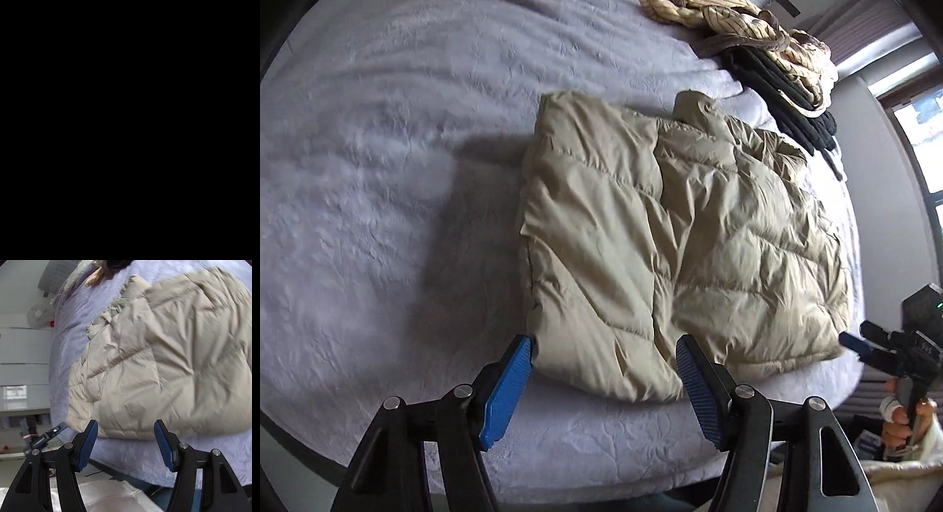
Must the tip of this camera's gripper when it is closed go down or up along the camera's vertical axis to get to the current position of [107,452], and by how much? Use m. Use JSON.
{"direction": "down", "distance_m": 0.138}

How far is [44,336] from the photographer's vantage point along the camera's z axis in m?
1.652

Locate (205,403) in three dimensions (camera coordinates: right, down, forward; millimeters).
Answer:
(88, 18, 110)

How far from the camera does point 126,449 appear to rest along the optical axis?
229 mm

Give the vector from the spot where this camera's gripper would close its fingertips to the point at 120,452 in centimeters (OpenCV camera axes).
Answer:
(-1.5, 11.2, 11.6)

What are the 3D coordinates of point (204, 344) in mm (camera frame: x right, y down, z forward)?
(91, -50, 111)

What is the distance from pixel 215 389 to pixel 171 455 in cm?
9.3

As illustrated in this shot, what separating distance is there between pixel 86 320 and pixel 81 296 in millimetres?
317

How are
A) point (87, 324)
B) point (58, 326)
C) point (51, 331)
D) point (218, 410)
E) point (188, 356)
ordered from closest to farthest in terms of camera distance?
point (218, 410)
point (188, 356)
point (87, 324)
point (58, 326)
point (51, 331)

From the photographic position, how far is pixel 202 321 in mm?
107

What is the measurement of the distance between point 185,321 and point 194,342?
3.2cm

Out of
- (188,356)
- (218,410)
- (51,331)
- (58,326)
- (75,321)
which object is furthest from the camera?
(51,331)

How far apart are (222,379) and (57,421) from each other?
0.849m

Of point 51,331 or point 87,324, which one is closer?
point 87,324

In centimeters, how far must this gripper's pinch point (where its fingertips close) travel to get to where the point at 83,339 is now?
40.5

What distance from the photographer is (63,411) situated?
22.26 inches

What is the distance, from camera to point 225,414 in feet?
0.293

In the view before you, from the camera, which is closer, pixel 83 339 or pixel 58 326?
pixel 83 339

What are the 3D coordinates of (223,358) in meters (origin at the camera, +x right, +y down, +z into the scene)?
(0.108, -0.032, 0.097)

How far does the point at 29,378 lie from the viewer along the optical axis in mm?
1333

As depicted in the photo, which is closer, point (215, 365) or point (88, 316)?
point (215, 365)

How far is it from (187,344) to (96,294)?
0.457 meters

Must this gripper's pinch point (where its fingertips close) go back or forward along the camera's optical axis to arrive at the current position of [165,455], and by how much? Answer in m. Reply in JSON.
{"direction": "back", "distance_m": 0.060}

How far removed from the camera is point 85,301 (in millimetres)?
452

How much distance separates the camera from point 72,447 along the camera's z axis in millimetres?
64

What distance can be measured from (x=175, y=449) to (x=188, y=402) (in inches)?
3.12

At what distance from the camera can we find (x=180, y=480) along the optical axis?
1.43 inches
